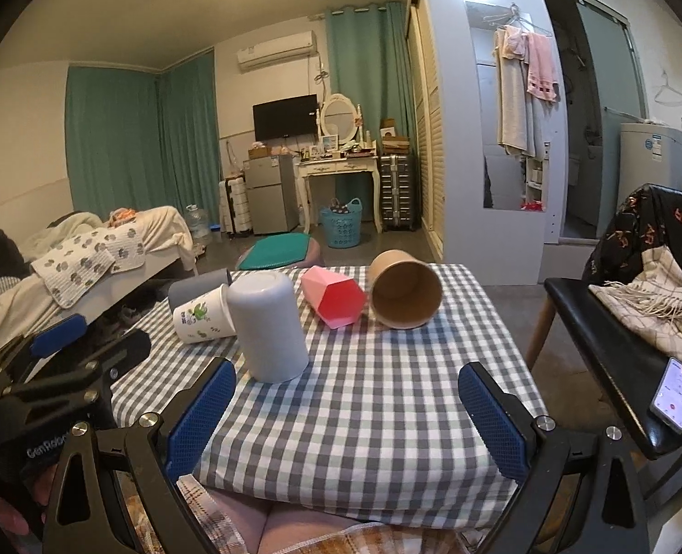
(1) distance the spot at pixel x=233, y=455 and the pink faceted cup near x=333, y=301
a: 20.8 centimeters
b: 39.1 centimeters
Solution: a
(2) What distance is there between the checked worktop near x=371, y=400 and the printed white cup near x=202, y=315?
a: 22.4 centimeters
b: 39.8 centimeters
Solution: a
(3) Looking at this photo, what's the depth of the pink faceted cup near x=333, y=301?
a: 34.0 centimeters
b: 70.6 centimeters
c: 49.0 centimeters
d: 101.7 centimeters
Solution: a
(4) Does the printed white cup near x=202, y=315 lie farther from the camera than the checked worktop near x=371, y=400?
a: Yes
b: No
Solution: a
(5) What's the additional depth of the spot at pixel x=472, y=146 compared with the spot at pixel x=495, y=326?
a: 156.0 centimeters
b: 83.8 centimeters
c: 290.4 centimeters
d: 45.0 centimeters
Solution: b
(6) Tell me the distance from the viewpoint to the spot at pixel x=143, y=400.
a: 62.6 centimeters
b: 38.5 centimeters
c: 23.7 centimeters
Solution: c
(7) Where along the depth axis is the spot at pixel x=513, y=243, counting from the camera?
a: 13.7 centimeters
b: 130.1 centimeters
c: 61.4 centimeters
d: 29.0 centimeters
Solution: b
